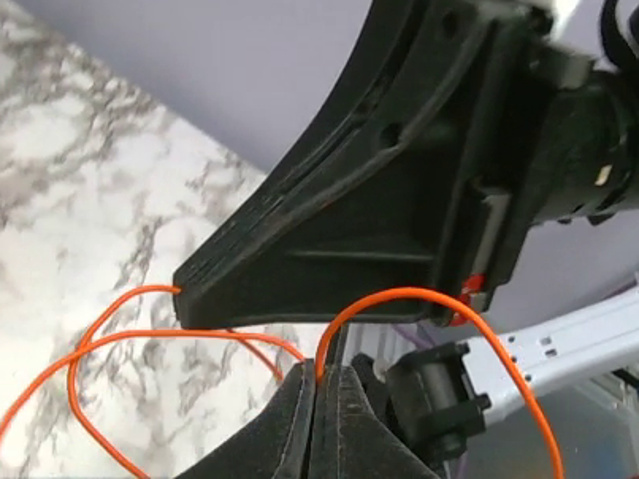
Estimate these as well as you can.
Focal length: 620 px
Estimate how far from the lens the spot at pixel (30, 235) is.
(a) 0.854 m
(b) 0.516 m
b
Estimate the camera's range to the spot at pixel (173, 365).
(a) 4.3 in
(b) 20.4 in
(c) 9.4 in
b
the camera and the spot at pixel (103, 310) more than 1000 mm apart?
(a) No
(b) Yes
a
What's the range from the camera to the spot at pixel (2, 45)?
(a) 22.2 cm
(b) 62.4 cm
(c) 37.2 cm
b
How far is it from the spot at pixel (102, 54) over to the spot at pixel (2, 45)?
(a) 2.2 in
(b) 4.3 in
b
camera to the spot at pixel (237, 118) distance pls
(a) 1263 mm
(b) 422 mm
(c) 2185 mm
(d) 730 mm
d
